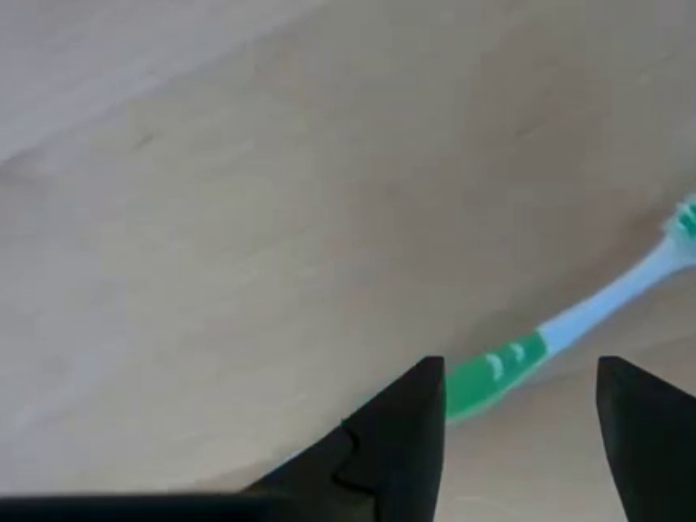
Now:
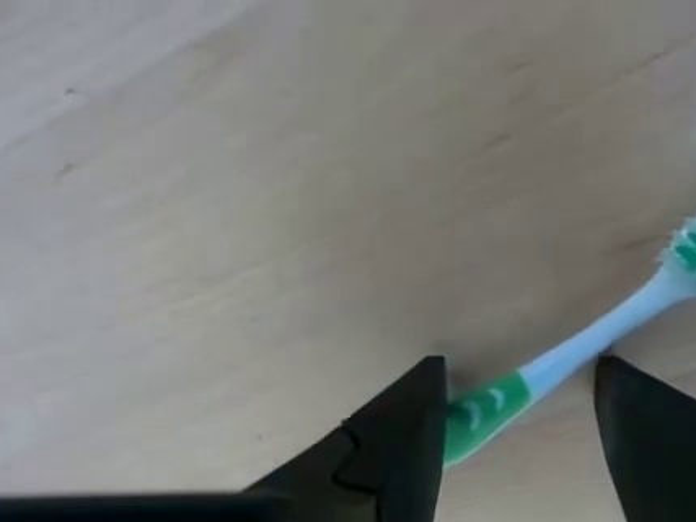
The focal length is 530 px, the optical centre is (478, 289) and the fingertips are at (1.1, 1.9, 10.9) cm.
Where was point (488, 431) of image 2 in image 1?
[506, 383]
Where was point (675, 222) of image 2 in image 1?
[679, 195]
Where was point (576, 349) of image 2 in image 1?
[590, 310]
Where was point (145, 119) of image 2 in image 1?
[217, 99]
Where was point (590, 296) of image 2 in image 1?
[604, 263]
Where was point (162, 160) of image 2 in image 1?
[231, 134]
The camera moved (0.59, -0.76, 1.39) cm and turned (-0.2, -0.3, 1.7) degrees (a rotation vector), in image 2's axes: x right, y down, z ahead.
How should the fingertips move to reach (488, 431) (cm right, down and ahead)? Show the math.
In image 1: (506, 383)
Lens distortion: small
Corrected for the turn = (506, 383) rotated by (0.2, 0.3, -1.7) degrees = (512, 380)
Disparity in y = 380 - 431 = -51 px
Pixels from centre = 380 - 289 = 91 px
Depth = (focal length × move down - pixels from centre × move ahead) / disparity = (530 × (-0.76) - 91 × 1.39) / (-51) = (-402.8 - 126.49) / (-51) = -529.29 / (-51) = 10.4 cm
Right of the camera = (x - centre x) × depth / focal length = (488 - 478) × 10.4 / 530 = 0.2 cm
Down from the camera = (y - centre y) × depth / focal length = (431 - 289) × 10.4 / 530 = 2.8 cm
Offset = (right, down, depth) - fingertips = (0.2, 2.8, 10.4) - (1.1, 1.9, 10.9) = (-0.9, 0.9, -0.5) cm
Between the fingers? yes
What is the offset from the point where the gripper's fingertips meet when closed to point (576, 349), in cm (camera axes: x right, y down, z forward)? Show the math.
In image 1: (590, 310)
Lens distortion: small
Corrected for the turn = (590, 310) rotated by (0.2, 0.3, -1.7) degrees = (593, 305)
Disparity in y = 305 - 349 = -44 px
Pixels from centre = 305 - 289 = 16 px
Depth = (focal length × move down - pixels from centre × move ahead) / disparity = (530 × (-0.76) - 16 × 1.39) / (-44) = (-402.8 - 22.24) / (-44) = -425.04 / (-44) = 9.7 cm
Right of the camera = (x - centre x) × depth / focal length = (576 - 478) × 9.7 / 530 = 1.8 cm
Down from the camera = (y - centre y) × depth / focal length = (349 - 289) × 9.7 / 530 = 1.1 cm
Offset = (right, down, depth) - fingertips = (1.8, 1.1, 9.7) - (1.1, 1.9, 10.9) = (0.7, -0.8, -1.2) cm
Between the fingers? maybe
